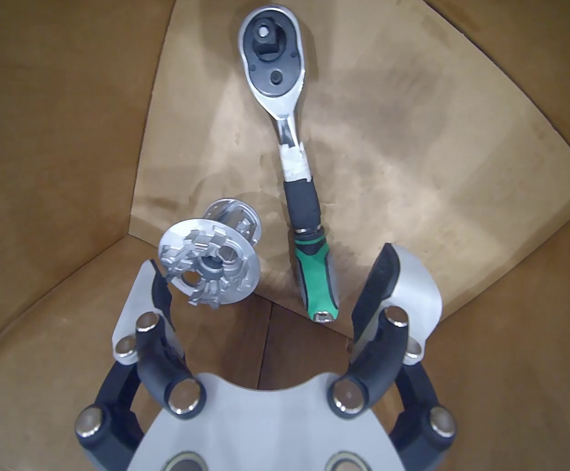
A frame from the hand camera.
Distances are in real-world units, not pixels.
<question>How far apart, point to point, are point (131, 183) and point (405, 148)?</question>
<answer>roughly 0.190m</answer>
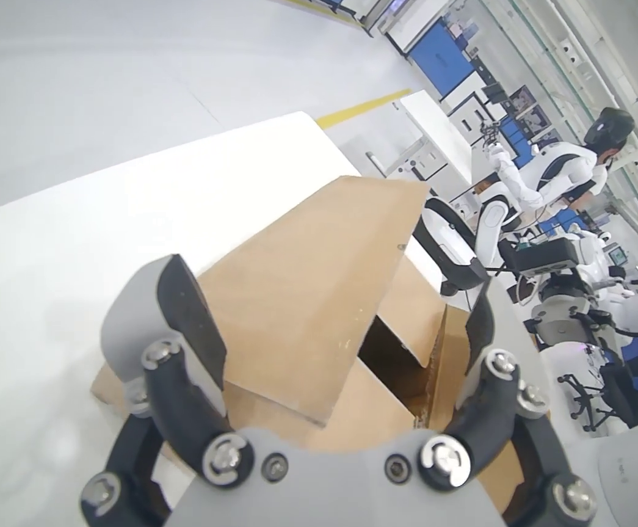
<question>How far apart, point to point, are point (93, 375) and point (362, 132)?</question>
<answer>roughly 2.893m</answer>
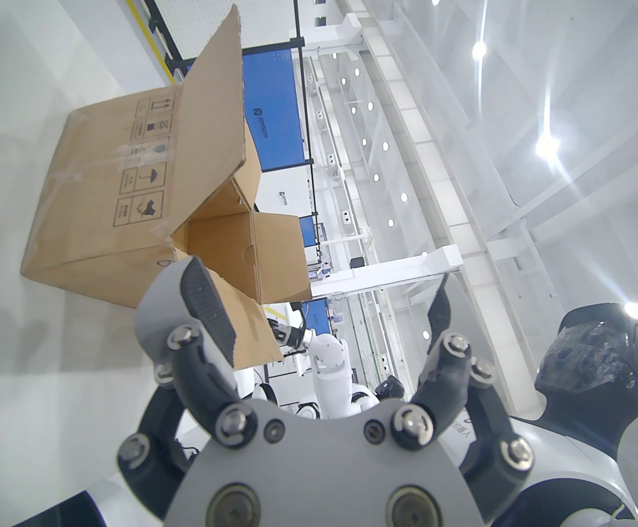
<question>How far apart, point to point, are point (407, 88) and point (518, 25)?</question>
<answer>roughly 2.512m</answer>
